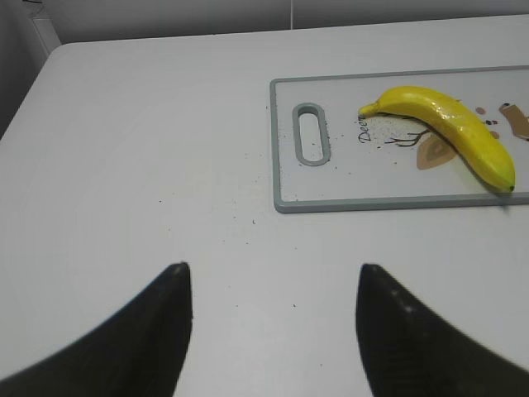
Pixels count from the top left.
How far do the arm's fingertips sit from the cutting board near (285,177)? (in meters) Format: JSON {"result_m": 0.326}
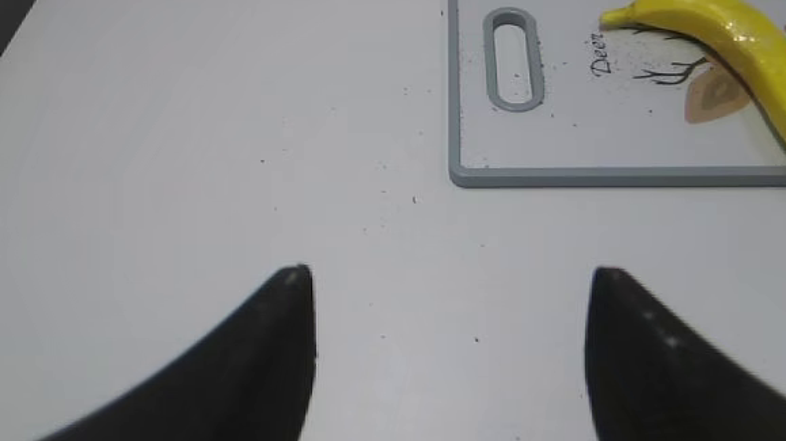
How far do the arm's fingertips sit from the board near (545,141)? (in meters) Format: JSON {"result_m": 0.322}
